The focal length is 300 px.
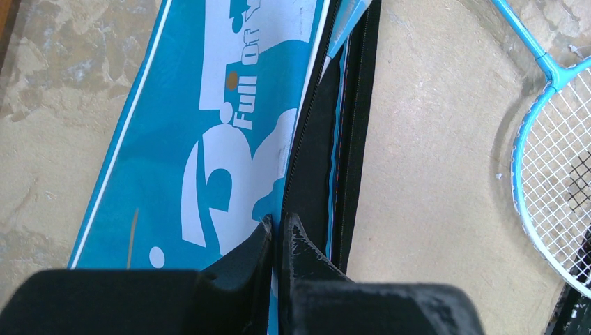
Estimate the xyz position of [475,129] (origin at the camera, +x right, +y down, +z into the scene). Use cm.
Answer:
(15.3, -3.6, 25.8)

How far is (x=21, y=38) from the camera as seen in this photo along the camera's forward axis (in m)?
0.237

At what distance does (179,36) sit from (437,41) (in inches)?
8.29

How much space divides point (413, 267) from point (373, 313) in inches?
10.19

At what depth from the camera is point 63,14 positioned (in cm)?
23.8

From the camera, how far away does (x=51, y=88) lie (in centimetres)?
24.0

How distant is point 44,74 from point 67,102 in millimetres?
28

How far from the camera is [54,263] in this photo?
0.249 m

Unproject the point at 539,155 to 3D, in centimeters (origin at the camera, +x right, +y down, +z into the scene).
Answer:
(21.1, -1.3, 26.1)

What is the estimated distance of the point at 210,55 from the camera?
0.654 feet

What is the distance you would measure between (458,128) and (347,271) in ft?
0.515

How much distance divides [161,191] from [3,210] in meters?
0.144

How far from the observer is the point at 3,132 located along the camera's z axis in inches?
9.47

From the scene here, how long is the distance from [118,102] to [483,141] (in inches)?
12.23

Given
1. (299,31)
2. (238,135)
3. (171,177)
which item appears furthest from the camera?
(171,177)

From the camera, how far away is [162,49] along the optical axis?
0.235 meters

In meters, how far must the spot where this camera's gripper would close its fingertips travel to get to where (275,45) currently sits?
0.088

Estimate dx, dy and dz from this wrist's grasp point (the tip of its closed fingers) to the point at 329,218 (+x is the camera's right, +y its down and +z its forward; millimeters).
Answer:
(32, 16, 104)

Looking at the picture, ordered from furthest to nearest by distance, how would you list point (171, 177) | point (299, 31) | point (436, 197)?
point (436, 197) → point (171, 177) → point (299, 31)

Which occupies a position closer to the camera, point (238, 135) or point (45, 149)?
point (238, 135)

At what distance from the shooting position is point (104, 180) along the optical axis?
247mm

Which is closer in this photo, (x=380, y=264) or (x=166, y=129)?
(x=166, y=129)

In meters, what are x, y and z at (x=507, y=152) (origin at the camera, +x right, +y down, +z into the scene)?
(0.182, -0.016, 0.261)

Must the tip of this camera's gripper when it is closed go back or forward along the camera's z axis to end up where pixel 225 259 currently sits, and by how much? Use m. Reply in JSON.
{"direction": "back", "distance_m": 0.058}

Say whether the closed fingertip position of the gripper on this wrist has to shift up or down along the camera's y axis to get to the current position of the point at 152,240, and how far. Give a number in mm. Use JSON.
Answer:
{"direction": "down", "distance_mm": 27}

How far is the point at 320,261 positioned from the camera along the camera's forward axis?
0.091m

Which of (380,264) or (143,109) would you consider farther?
(380,264)
